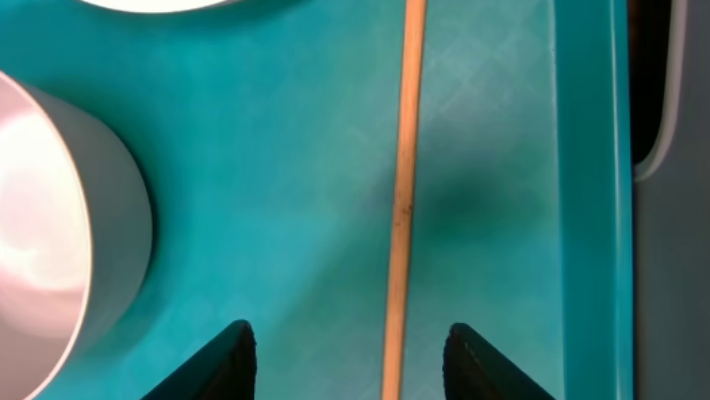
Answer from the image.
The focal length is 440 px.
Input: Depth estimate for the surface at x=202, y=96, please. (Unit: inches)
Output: Around 6.6 in.
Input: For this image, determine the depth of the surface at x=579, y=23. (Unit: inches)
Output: About 5.5 in from the camera.
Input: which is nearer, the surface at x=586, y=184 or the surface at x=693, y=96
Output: the surface at x=693, y=96
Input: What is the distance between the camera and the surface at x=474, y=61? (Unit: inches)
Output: Somewhere near 5.9 in.
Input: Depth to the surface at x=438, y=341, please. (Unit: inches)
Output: The camera is 6.2 in from the surface at x=438, y=341.
